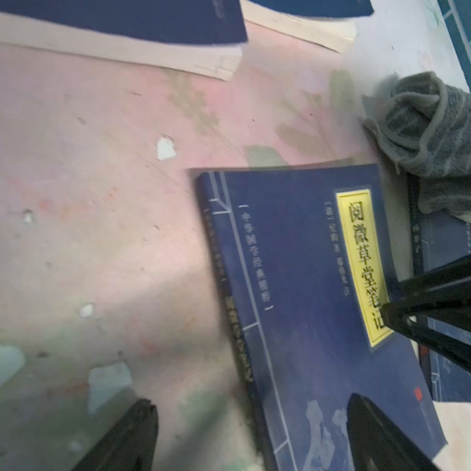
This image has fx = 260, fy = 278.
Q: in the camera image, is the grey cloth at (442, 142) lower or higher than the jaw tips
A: higher
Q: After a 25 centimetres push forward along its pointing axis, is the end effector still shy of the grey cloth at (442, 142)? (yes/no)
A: no
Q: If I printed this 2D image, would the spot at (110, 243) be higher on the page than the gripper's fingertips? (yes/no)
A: yes
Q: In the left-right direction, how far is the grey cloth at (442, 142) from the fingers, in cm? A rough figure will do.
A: right by 15
